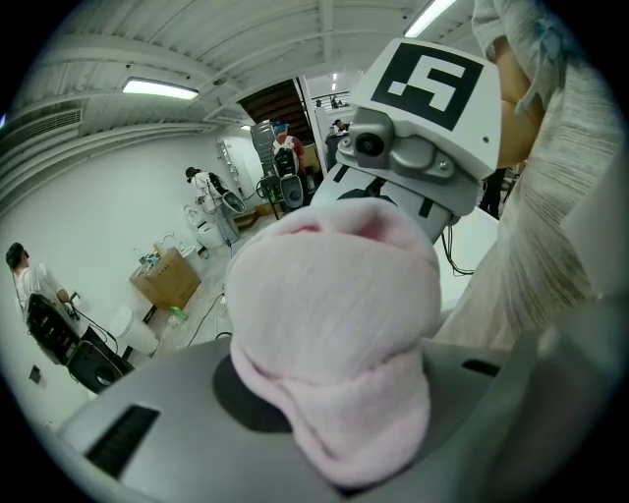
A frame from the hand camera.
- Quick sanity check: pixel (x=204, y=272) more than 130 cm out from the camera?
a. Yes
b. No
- a. Yes
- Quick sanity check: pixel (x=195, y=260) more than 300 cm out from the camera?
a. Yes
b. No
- b. No
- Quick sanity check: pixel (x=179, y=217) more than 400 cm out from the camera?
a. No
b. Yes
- a. No
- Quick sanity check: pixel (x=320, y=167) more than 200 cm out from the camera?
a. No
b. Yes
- b. Yes
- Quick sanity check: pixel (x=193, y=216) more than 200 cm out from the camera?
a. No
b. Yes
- b. Yes
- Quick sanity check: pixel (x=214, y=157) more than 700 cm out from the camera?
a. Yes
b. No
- b. No
